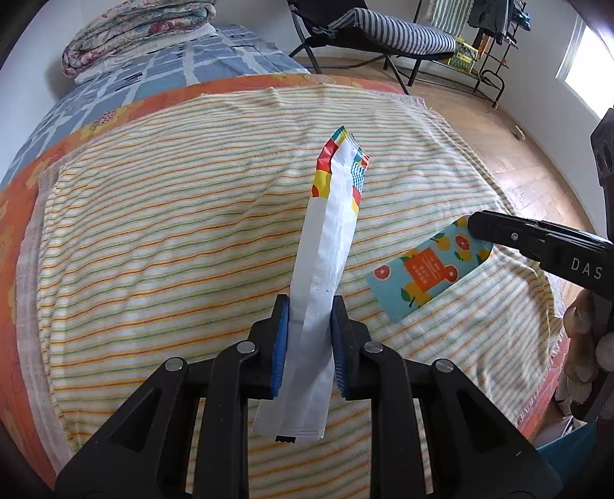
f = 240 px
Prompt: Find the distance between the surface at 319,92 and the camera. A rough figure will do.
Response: About 290 millimeters

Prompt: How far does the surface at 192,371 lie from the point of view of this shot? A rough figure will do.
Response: About 68 millimeters

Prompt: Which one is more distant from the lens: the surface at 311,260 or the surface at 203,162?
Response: The surface at 203,162

